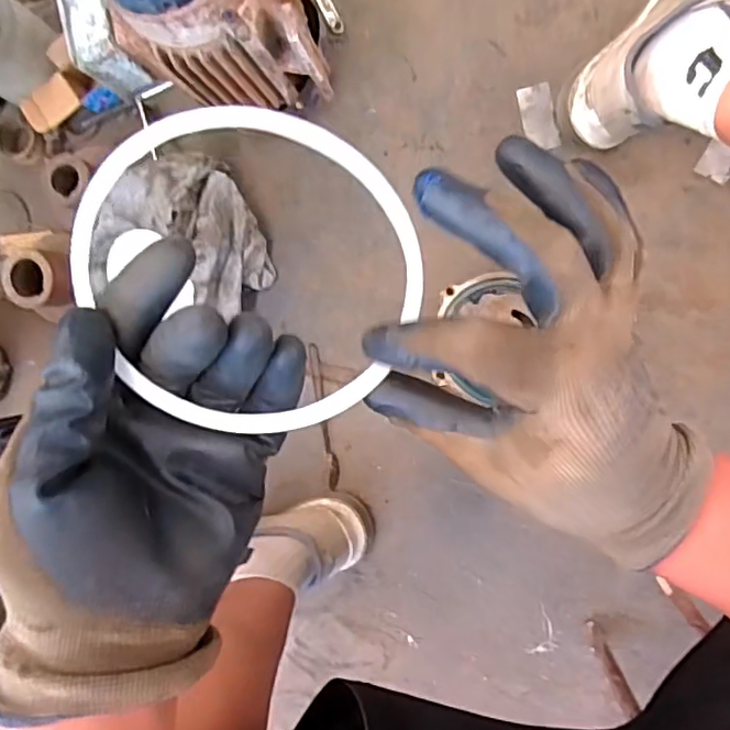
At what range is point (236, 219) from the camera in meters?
0.82

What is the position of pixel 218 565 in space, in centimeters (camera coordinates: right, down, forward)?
(-6.1, 8.5, 27.2)

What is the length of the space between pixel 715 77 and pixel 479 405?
0.51 m

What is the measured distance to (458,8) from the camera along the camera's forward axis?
31.55 inches

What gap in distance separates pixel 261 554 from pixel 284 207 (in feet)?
1.42

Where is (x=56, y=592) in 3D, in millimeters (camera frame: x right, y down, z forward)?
(-110, 82, 235)

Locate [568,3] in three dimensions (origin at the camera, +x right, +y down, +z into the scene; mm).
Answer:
(250, -438, 774)

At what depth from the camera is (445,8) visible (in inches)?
31.72

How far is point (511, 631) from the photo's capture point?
79.6cm

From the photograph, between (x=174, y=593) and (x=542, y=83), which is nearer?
(x=174, y=593)

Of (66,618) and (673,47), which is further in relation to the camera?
(673,47)

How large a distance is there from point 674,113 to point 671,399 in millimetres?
323

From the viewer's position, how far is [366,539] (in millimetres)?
798

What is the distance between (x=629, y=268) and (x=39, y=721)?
0.29 meters

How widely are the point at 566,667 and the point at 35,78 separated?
1003 millimetres

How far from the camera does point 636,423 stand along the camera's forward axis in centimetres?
25.4

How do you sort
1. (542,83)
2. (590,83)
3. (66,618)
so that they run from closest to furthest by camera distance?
(66,618)
(590,83)
(542,83)

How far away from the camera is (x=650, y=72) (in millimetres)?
645

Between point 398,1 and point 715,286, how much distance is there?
0.53m

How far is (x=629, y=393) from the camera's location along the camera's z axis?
0.821ft

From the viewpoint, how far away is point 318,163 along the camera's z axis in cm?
81.0

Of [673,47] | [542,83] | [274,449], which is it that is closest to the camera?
[274,449]

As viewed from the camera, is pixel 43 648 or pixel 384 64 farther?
pixel 384 64
